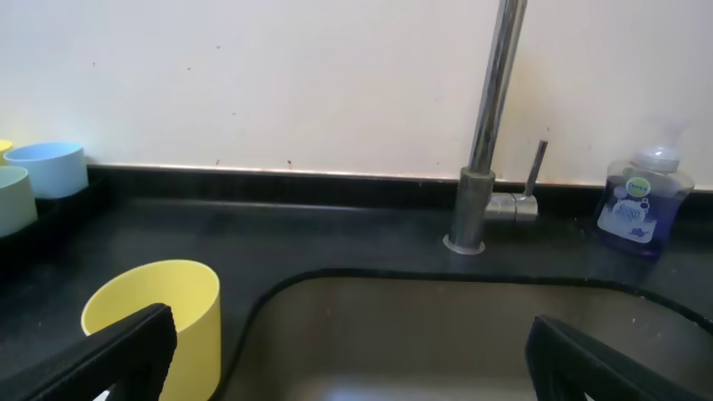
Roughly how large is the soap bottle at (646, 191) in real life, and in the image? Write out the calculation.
Real size ≈ 13.1 cm
Endpoints: (629, 251), (659, 146)
Size in pixels = √((659 - 629)² + (251 - 146)²) = 109 px
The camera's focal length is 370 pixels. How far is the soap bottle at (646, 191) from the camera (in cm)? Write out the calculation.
Distance from the camera = focal length · real size / size in pixels = 370 · 13.1 / 109 = 44.5 cm
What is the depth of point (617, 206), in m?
0.446
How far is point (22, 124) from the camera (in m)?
0.487
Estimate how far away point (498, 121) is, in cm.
36.5
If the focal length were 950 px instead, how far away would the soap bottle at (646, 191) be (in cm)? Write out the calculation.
Distance from the camera = focal length · real size / size in pixels = 950 · 13.1 / 109 = 114.2 cm
